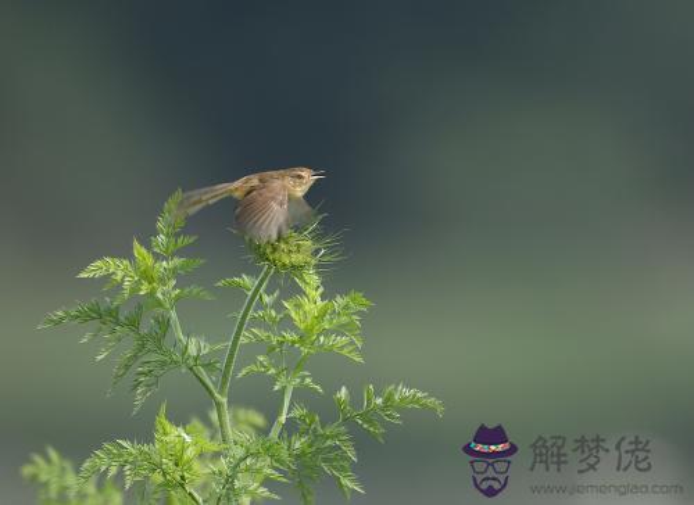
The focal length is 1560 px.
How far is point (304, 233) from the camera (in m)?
1.266
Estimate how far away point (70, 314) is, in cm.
119.3
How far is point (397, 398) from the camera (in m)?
1.224
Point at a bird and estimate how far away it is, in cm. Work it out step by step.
Position in the image: (261, 201)
Opposite edges: (178, 207), (324, 176)
Apparent size = √((324 − 178)² + (207 − 176)²) = 149 px
Real size ≈ 12.5 cm
Distance = focal length × real size ÷ apparent size = 1560 × 12.5 ÷ 149 = 130.9 cm
